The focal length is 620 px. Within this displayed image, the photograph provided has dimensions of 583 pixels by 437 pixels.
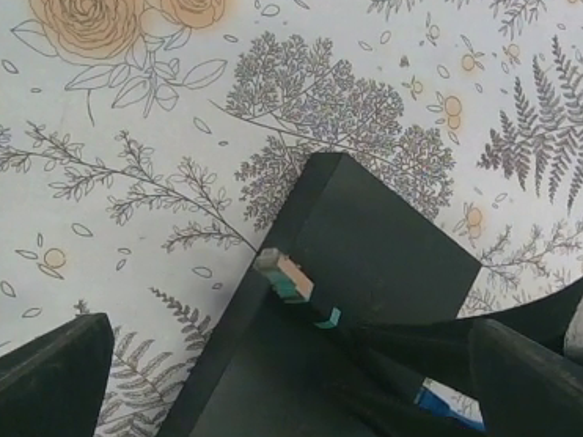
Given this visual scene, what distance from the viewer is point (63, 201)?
0.743 feet

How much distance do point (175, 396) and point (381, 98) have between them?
0.163 meters

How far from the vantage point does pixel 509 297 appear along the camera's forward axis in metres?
0.349

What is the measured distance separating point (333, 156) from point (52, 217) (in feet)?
0.370

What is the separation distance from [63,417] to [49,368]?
0.013 metres

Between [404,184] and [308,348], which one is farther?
[404,184]

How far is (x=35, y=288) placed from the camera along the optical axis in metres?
0.224

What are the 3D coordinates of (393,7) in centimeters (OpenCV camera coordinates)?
(4.7, -9.7, 29.1)

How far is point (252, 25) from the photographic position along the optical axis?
0.844 ft

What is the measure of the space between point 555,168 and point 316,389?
0.200 metres

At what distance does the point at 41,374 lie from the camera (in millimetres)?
110

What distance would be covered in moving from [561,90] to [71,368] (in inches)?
12.60

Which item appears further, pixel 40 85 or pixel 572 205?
pixel 572 205

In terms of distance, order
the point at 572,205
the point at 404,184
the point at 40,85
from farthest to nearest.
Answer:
1. the point at 572,205
2. the point at 404,184
3. the point at 40,85

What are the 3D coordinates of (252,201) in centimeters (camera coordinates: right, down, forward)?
(-1.7, -0.7, 26.4)

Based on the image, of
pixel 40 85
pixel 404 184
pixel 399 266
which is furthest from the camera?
pixel 404 184

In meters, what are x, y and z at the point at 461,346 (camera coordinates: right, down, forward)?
(0.058, 0.044, 0.208)

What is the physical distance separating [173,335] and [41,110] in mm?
100

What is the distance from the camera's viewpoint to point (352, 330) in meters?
0.260

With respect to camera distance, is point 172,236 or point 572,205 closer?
point 172,236

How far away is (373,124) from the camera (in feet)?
0.956

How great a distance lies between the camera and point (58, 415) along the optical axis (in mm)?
118

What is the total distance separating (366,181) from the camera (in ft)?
0.856
